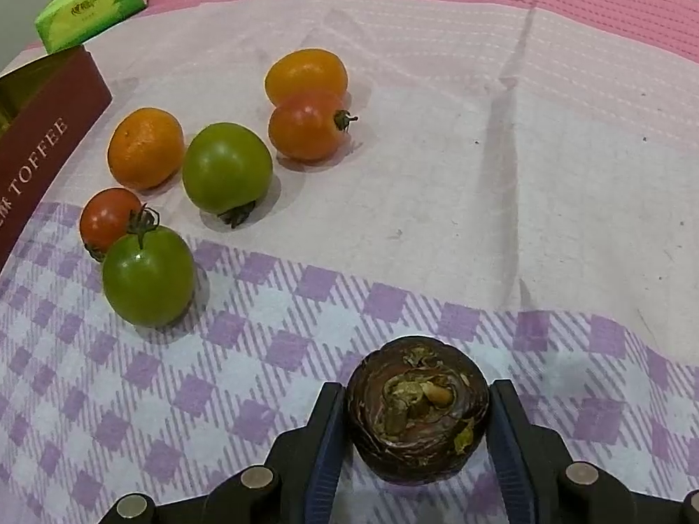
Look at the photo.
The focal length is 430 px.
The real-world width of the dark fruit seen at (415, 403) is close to 3.7 centimetres.
